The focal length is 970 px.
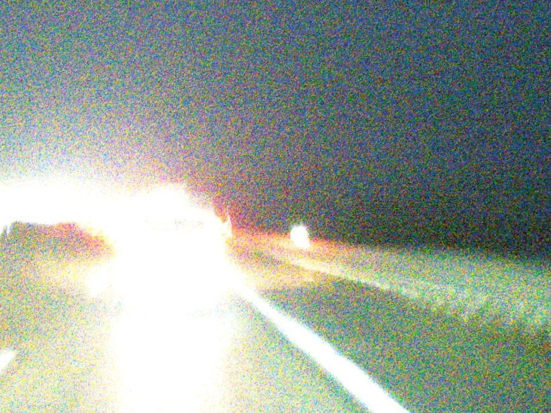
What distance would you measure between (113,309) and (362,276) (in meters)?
13.3

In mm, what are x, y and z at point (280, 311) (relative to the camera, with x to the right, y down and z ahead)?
(81, 1860, 17904)

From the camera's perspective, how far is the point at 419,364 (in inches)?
449

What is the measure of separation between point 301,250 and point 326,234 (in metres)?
1.18

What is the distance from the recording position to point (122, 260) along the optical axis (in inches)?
615

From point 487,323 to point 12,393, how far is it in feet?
31.5

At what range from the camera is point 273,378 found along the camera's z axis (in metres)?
10.1

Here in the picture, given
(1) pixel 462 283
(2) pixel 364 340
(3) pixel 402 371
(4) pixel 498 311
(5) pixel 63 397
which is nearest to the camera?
(5) pixel 63 397

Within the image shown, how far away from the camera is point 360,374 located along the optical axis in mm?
10531

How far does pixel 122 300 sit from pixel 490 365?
620 cm

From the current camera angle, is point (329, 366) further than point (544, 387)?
Yes

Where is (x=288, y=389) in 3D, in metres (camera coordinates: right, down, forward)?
(0.12, 1.68, 9.29)

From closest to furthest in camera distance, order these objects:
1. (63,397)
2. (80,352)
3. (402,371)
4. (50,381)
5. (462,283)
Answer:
1. (63,397)
2. (50,381)
3. (402,371)
4. (80,352)
5. (462,283)

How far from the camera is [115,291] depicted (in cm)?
1550

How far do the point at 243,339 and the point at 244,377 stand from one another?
10.7ft

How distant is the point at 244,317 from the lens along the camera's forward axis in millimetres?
15584

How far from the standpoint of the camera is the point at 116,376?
9.78m

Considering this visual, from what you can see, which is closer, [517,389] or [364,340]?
[517,389]

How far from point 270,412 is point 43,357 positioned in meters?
3.99

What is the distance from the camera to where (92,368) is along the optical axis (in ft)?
34.9

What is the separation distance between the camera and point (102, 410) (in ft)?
26.1

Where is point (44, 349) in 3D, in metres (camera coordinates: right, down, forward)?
(-2.87, 1.70, 11.81)

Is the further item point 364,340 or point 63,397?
point 364,340
